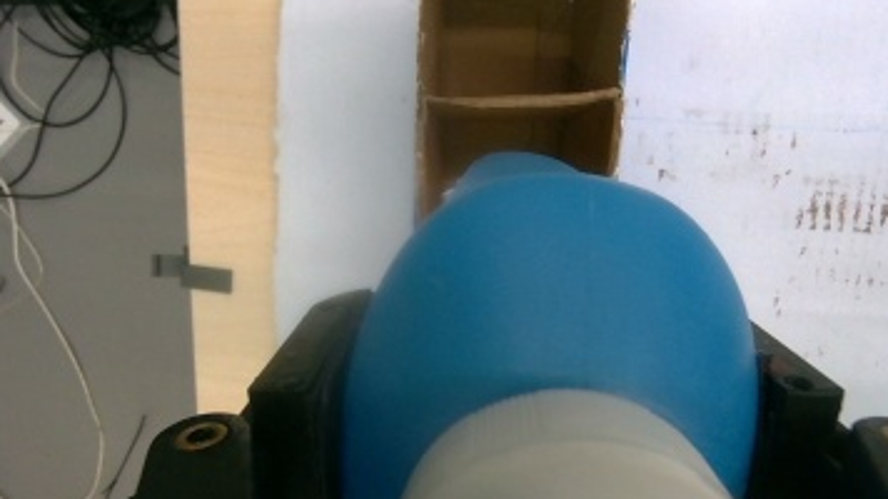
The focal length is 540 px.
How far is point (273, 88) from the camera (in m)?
0.43
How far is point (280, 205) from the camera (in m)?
0.45
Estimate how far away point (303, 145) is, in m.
0.43
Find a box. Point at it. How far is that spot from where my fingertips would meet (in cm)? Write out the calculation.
Where the fingertips would meet: at (510, 331), depth ≈ 11.4 cm
Box: at (520, 51), depth ≈ 40.4 cm
Forward = object depth - fingertip depth = 40.4 - 11.4 = 29.0 cm
Right of the fingertips ≈ 3.2 cm
Down from the fingertips ≈ -19.0 cm
Total distance = √(forward² + right² + down²) = √(29.0² + 3.2² + (-19.0)²) = 34.8 cm
